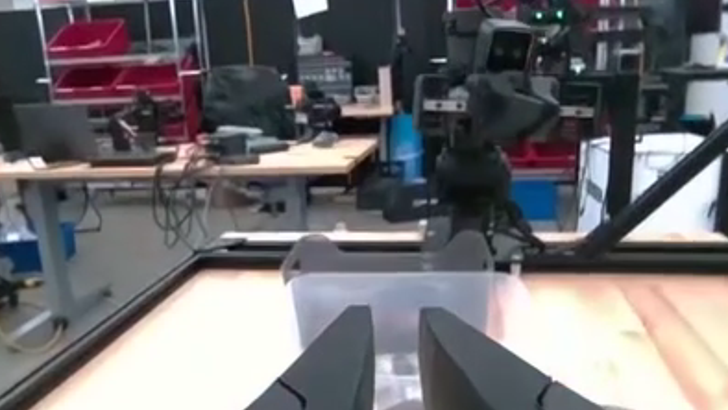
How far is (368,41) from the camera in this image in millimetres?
4990

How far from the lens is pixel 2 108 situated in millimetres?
2639

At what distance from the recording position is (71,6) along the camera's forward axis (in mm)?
5063

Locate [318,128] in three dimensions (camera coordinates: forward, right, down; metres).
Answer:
(2.860, -0.219, -0.361)

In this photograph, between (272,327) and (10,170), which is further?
(10,170)

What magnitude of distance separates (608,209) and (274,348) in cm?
179.8

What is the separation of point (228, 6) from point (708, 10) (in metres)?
3.590

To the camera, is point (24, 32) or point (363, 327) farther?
point (24, 32)

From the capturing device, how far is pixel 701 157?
27.58 inches

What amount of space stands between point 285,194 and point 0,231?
163.8 centimetres

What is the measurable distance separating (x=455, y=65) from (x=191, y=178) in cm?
173.3

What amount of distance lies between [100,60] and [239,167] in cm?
356.0

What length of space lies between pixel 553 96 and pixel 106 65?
17.064 feet

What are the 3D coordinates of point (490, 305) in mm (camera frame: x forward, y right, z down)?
(533, 112, 90)

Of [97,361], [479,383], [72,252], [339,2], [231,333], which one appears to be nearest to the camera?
[479,383]

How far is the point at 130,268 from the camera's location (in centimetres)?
343.7

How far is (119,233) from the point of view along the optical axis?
418.3 cm

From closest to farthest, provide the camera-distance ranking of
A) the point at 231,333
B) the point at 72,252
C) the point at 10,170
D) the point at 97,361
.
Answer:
1. the point at 97,361
2. the point at 231,333
3. the point at 10,170
4. the point at 72,252

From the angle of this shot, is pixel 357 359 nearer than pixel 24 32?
Yes

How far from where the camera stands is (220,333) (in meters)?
0.609

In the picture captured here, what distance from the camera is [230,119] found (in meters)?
2.575

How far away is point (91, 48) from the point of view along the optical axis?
5062 millimetres

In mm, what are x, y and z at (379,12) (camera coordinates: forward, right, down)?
(4938, 119, -1561)
